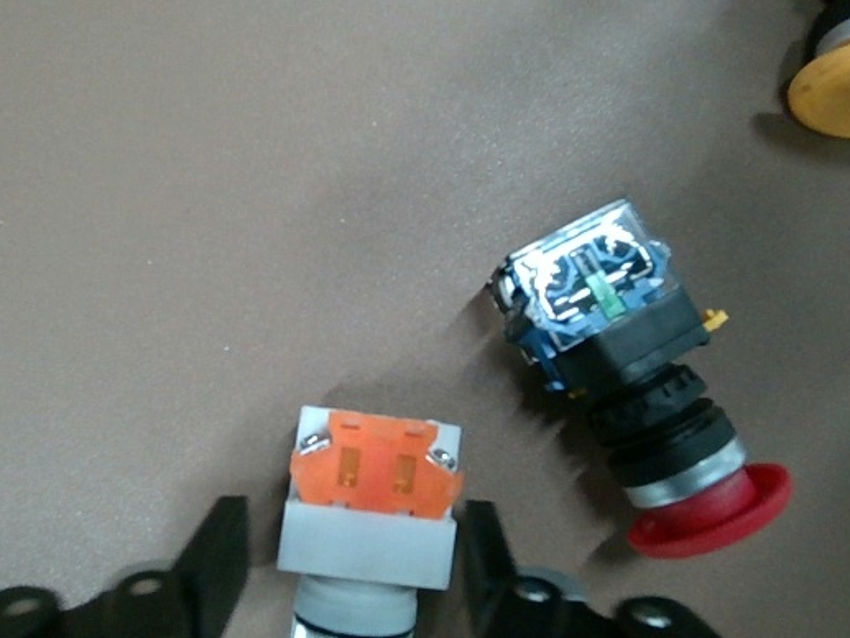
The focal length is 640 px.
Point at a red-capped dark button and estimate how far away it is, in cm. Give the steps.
Pixel: (742, 505)
Opposite edges: (637, 550), (791, 482)
Span in pixels = √((791 - 637)² + (550 - 482)²) = 168 px
Real span ≈ 3.6 cm
Depth = focal length × real span / span in pixels = 640 × 3.6 / 168 = 13.7 cm
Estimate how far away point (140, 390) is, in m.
0.162
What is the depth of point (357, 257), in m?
0.169
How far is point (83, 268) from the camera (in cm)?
16.5
